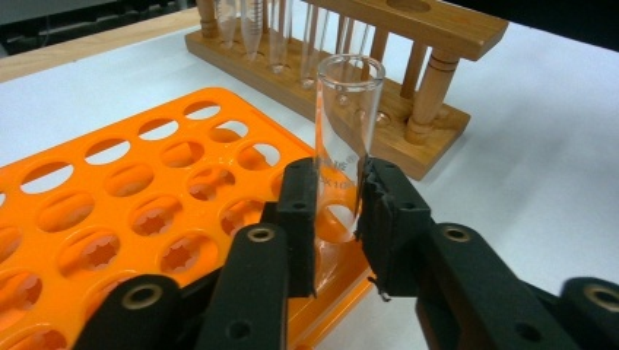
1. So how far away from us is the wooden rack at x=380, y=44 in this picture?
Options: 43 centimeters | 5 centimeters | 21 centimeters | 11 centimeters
21 centimeters
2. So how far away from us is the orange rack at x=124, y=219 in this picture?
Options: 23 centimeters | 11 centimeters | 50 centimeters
11 centimeters
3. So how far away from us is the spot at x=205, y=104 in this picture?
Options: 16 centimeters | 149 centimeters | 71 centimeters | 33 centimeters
16 centimeters
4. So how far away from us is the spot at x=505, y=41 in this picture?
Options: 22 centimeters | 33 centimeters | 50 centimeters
33 centimeters
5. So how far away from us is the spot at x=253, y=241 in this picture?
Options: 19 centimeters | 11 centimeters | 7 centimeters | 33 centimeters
7 centimeters
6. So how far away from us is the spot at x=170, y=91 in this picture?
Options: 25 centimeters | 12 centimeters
25 centimeters
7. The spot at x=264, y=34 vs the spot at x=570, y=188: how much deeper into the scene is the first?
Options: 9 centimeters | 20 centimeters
9 centimeters
